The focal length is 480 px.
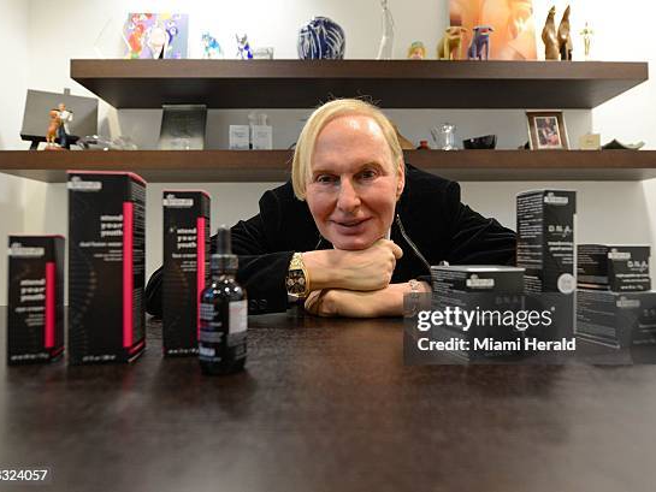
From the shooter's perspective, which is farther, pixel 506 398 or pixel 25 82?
pixel 25 82

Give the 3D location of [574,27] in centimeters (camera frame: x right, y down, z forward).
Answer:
(146, -130, 281)

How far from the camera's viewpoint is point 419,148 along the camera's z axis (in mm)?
2448

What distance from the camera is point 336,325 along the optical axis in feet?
3.38

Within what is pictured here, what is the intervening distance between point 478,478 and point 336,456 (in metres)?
0.10

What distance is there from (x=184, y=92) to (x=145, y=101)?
284mm

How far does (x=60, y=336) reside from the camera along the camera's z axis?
71 cm

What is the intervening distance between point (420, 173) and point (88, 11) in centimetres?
228

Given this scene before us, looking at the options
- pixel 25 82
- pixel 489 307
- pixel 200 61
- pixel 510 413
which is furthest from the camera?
pixel 25 82

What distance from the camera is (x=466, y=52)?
268cm

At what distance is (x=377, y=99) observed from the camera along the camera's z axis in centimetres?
262

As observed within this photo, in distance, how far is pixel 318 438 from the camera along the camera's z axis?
394 millimetres

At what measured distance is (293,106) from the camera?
9.04 ft

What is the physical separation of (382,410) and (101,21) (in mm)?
3113

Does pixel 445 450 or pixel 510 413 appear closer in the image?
pixel 445 450

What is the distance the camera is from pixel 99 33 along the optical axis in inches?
111

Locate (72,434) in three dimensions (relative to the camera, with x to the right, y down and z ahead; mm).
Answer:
(-218, 161, 414)

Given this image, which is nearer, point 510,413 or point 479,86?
point 510,413

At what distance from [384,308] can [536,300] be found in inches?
18.9

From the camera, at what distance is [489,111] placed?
2770 mm

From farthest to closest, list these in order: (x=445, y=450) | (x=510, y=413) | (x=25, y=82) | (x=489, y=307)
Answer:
(x=25, y=82), (x=489, y=307), (x=510, y=413), (x=445, y=450)

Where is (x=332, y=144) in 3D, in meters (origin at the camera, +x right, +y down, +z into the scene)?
(0.01, -0.27, 1.26)

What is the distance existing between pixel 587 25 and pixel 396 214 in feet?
6.33
